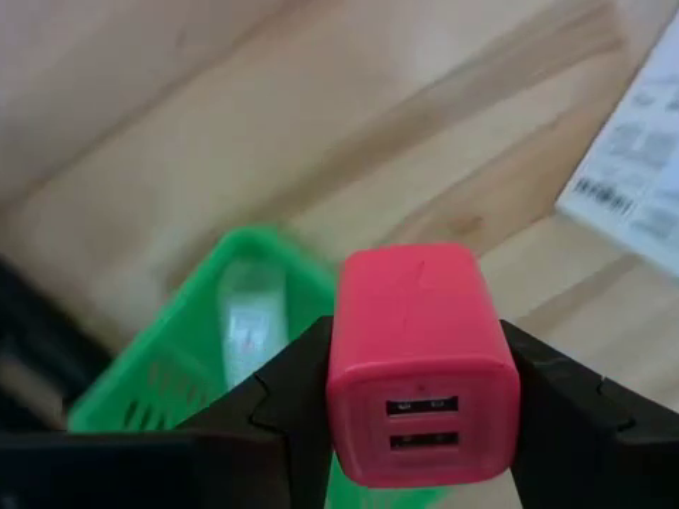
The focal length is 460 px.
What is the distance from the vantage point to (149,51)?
0.181 m

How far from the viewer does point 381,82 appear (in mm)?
194

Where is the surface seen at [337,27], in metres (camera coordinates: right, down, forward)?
(-0.001, -0.091, 0.184)

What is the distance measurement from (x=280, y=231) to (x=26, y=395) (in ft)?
0.516

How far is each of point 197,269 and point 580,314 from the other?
20.7 cm

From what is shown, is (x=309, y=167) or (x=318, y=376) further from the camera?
(x=309, y=167)

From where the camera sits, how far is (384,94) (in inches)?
7.72

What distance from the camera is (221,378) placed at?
0.771ft

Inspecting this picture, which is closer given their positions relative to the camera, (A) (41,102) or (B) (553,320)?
(A) (41,102)

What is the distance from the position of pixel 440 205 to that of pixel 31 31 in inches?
6.94

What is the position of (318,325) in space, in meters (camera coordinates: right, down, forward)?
(-0.004, 0.016, 0.100)

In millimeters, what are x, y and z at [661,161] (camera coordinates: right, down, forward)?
(129, -37, 174)

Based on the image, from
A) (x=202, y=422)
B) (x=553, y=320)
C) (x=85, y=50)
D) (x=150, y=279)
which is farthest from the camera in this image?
(x=553, y=320)

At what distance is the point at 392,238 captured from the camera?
222 millimetres

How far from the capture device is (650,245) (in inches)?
6.50

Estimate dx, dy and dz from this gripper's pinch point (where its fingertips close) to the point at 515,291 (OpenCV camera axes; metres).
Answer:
(0.077, 0.000, 0.133)

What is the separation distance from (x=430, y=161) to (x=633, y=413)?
0.163 meters

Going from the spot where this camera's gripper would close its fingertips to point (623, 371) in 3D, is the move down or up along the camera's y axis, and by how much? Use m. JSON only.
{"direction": "down", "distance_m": 0.053}

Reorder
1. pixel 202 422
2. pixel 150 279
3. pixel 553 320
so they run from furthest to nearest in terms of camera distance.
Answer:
1. pixel 553 320
2. pixel 150 279
3. pixel 202 422

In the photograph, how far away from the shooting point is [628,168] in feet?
0.617

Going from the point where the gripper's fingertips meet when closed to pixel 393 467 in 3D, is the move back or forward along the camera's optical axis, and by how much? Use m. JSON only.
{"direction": "back", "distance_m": 0.030}

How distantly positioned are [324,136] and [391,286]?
0.409 feet

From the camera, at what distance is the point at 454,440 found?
0.076m

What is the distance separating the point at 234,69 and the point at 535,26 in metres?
0.129

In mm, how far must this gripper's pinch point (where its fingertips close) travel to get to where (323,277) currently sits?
113

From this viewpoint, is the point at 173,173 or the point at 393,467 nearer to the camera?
the point at 393,467

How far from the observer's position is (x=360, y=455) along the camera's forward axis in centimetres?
7.8
